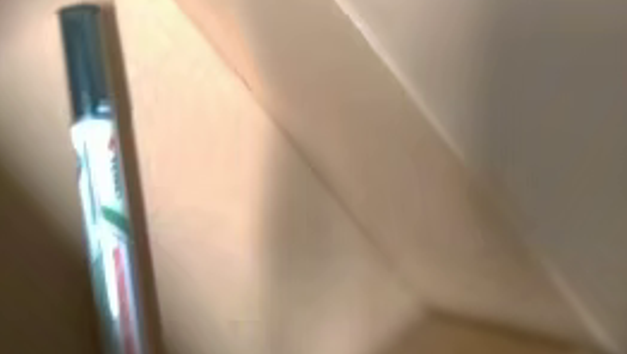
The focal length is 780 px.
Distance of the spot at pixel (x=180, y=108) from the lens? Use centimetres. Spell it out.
twenty-seven centimetres
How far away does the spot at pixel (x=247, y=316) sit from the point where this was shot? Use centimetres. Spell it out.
twenty-seven centimetres
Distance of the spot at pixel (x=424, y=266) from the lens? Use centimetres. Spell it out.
twenty-six centimetres
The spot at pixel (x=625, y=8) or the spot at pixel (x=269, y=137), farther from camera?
the spot at pixel (x=269, y=137)
